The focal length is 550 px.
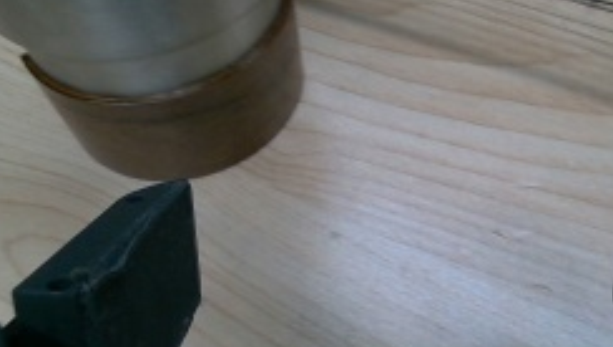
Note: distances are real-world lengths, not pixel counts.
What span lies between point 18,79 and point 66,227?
0.197 feet

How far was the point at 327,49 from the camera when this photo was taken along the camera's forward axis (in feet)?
0.569

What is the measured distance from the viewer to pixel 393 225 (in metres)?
0.136

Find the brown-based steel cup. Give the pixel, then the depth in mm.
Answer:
[141,31], 112 mm

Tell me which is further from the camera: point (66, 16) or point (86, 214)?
point (86, 214)

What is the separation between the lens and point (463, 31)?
0.564 ft

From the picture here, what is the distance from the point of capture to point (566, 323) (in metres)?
0.117

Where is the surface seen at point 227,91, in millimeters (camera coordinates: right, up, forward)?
(-18, 19, 133)

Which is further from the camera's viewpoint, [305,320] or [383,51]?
[383,51]

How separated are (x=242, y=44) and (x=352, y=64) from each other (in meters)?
0.049

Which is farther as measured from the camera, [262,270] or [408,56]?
[408,56]

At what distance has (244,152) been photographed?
0.150m

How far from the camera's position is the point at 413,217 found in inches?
5.38

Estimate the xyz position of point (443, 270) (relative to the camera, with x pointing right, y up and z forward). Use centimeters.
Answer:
(3.3, -2.3, 12.8)

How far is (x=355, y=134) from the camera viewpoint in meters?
0.153

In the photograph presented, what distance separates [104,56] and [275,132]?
0.052 meters

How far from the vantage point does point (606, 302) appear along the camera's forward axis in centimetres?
11.9

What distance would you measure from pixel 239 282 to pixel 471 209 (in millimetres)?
60
